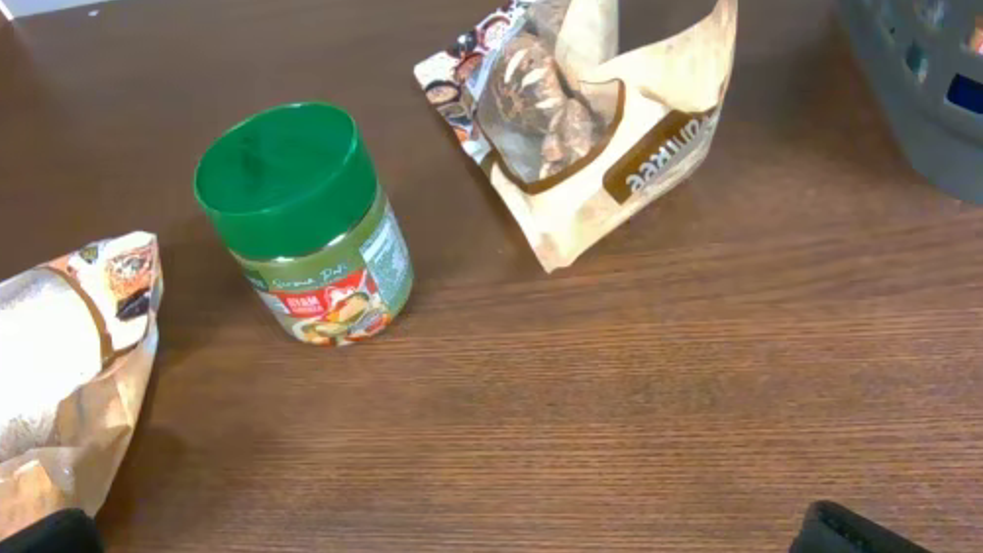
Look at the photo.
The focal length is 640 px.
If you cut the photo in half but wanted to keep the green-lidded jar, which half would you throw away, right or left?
right
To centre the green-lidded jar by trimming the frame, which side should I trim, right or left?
right
